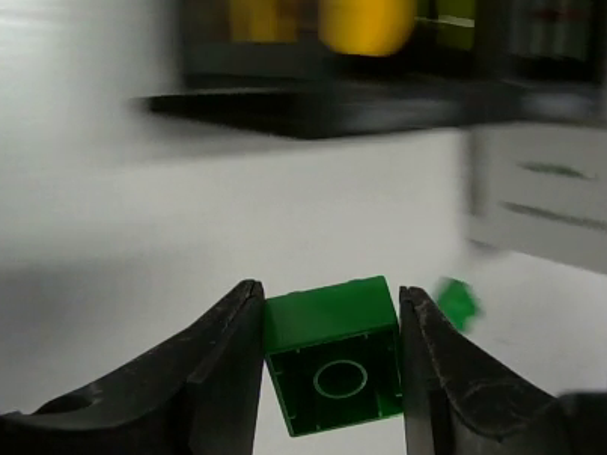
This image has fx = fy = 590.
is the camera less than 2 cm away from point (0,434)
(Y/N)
N
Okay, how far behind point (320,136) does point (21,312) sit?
Approximately 6.9 cm
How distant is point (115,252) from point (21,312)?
Approximately 4.5 cm
